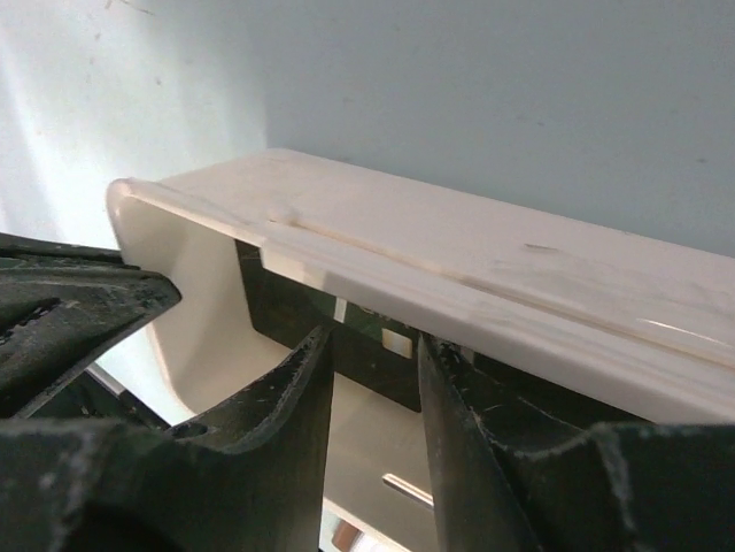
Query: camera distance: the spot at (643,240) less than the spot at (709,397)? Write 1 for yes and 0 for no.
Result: 0
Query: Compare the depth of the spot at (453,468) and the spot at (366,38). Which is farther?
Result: The spot at (366,38) sits farther back.
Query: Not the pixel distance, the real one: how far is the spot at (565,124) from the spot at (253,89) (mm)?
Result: Looks like 111 millimeters.
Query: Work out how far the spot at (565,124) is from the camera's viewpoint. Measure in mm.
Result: It's roughly 124 millimeters from the lens.
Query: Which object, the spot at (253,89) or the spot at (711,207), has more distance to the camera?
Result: I'd go with the spot at (253,89).
